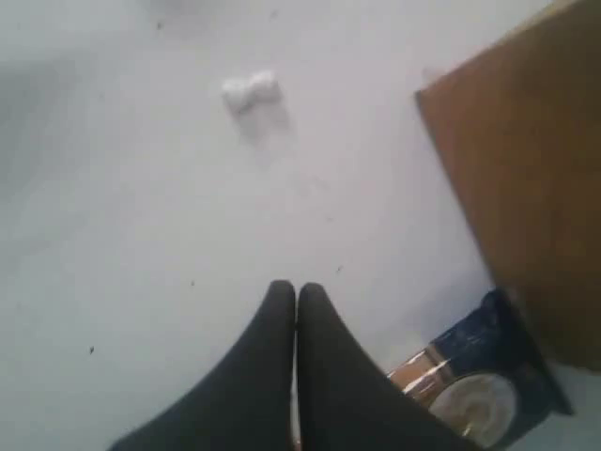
* **point (x=418, y=265) observed depth:** 323 mm
* **point (x=418, y=389) observed depth:** 292 mm
* **point (x=223, y=283) observed depth:** 298 mm
* **point (x=30, y=170) observed depth:** 288 mm
* **point (x=512, y=304) observed depth:** 308 mm
* **point (x=531, y=309) observed depth:** 302 mm
* **camera depth of point (x=38, y=223):** 284 mm
* **point (x=223, y=283) / point (x=512, y=304) distance:** 190 mm
